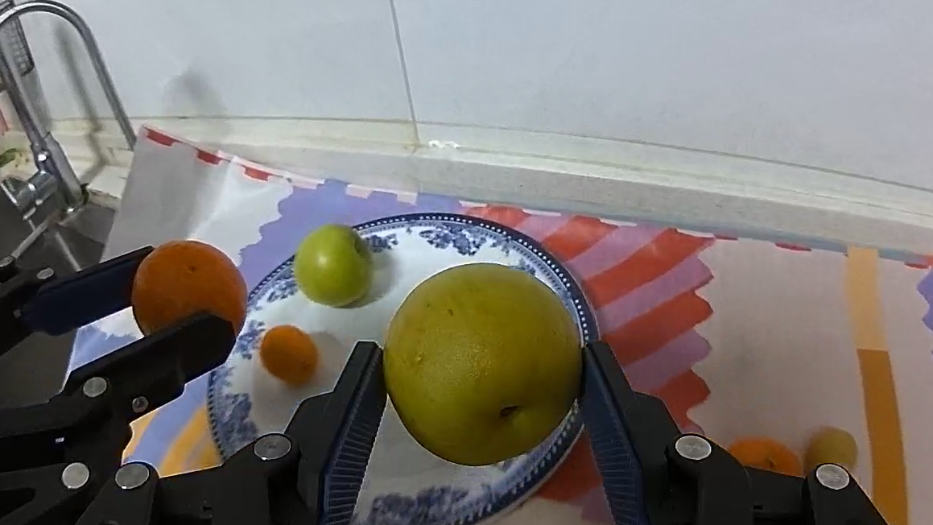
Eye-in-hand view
### If a gripper meant to grasp the leftmost of the big yellow-green fruit at pixel column 480, row 345 or the orange at pixel column 181, row 280 in the image slipped onto the other one, which did it end up grasping?
(A) the big yellow-green fruit
(B) the orange
A

### If I want to set a napkin beside the orange at pixel column 181, row 280 on the side away from the big yellow-green fruit at pixel column 480, row 345, which side of the orange at pixel column 181, row 280 is that in the image, right or left?
(A) left
(B) right
A

